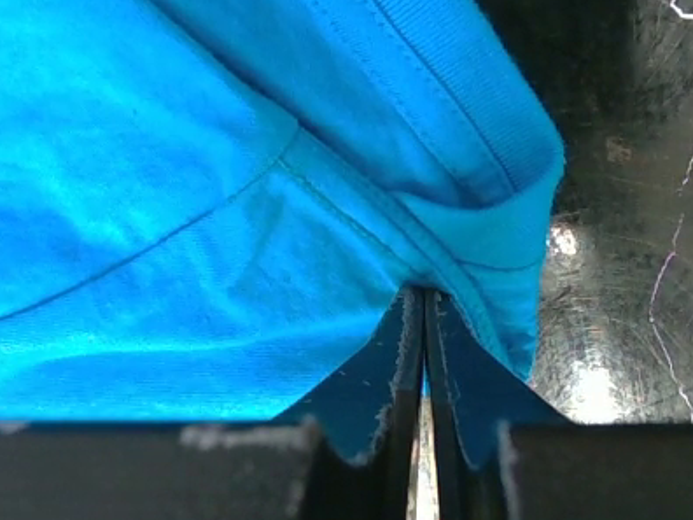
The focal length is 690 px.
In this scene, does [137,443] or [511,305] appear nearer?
[137,443]

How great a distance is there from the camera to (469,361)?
0.338 ft

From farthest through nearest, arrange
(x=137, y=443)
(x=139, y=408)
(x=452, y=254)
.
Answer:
(x=139, y=408) > (x=452, y=254) > (x=137, y=443)

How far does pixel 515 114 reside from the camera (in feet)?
0.398

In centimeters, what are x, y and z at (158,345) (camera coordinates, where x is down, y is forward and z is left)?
(1.9, 16.4, 4.2)

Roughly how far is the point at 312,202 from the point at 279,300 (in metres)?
0.026

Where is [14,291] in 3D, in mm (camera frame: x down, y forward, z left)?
(7, 160, 72)

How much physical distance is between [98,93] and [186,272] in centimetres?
4.0

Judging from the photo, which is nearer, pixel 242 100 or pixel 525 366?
pixel 242 100

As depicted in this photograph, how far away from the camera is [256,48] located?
0.124m

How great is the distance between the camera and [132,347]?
0.165 m

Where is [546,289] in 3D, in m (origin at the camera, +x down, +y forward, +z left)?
(0.007, 0.146, -0.044)

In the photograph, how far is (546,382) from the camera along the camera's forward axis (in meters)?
0.160

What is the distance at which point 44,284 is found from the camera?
0.518ft

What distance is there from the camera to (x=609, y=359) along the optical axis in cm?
15.3

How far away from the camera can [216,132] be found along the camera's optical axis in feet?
0.432

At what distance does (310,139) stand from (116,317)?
0.207 feet

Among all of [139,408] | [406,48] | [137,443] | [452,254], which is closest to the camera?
[137,443]

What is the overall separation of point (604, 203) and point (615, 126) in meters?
0.017

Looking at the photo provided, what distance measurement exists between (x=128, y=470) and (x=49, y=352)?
0.486 ft

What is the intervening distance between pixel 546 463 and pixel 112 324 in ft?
0.447

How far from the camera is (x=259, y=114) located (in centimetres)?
12.8
